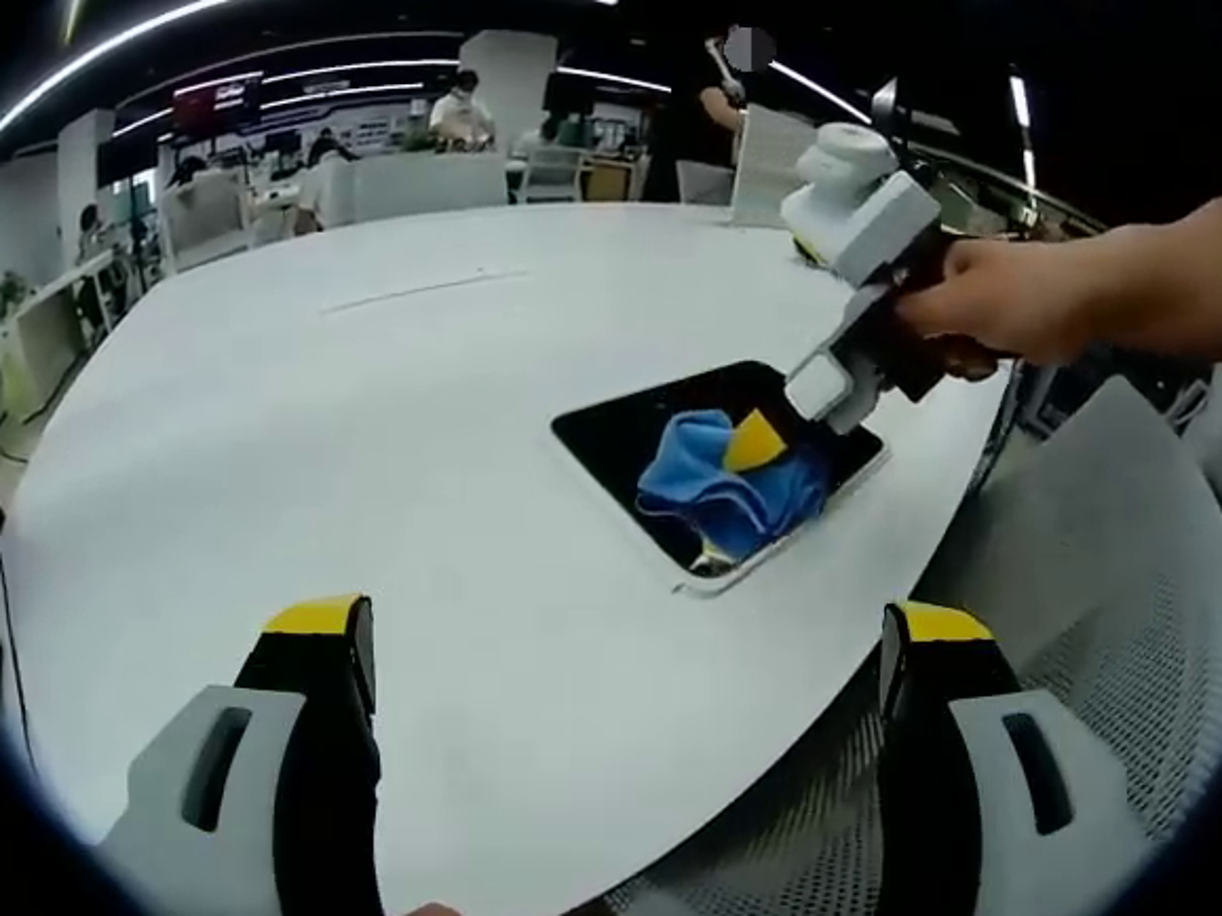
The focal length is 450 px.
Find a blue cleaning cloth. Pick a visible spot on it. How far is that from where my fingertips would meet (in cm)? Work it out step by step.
Where the fingertips would meet: pixel (614, 606), depth ~ 12.4 cm
Blue cleaning cloth: pixel (746, 509), depth ~ 24.4 cm
Ahead = object depth - fingertip depth = 24.4 - 12.4 = 12.0 cm
Right of the fingertips ~ 7.2 cm
Down from the fingertips ~ -0.8 cm
Total distance = sqrt(ahead**2 + right**2 + down**2) = sqrt(12.0**2 + 7.2**2 + (-0.8)**2) = 14.0 cm
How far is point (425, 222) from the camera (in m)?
0.940
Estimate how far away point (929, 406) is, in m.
0.423
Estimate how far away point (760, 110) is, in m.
0.943
